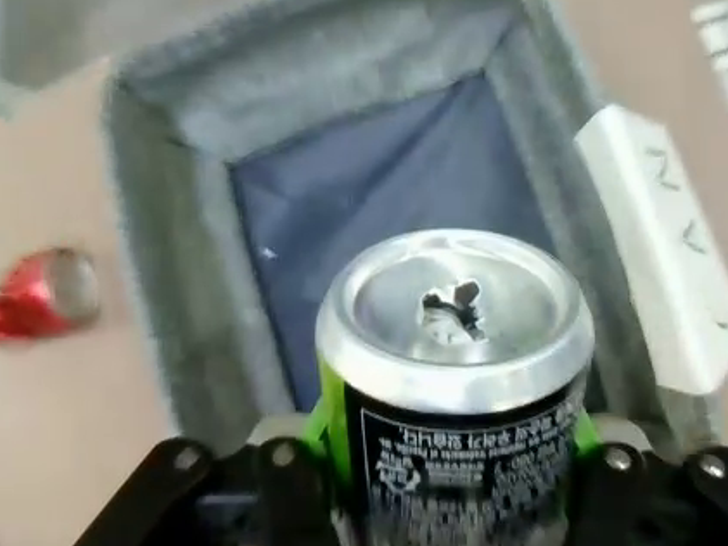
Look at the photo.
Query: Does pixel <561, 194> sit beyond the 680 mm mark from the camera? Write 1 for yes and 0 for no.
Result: 0
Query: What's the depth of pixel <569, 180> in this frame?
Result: The distance between the lens and pixel <569, 180> is 31.3 cm.
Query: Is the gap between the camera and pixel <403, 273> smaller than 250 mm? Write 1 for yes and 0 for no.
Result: 1
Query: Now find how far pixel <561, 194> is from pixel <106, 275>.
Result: The distance of pixel <106, 275> from pixel <561, 194> is about 29.6 cm.
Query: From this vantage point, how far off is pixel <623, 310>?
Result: Pixel <623, 310> appears at a camera distance of 30.1 cm.
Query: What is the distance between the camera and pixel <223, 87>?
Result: Pixel <223, 87> lies at roughly 33.1 cm from the camera.
